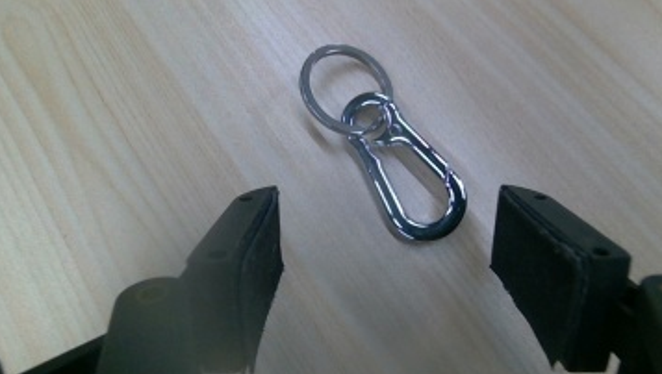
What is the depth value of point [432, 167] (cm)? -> Approximately 12.4 cm.
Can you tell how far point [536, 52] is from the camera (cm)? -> Approximately 13.0 cm.
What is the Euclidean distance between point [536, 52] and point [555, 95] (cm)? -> Approximately 1.6 cm.
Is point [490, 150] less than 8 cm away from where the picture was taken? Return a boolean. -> False
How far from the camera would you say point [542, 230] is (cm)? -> Approximately 7.4 cm.
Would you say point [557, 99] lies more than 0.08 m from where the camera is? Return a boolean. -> True
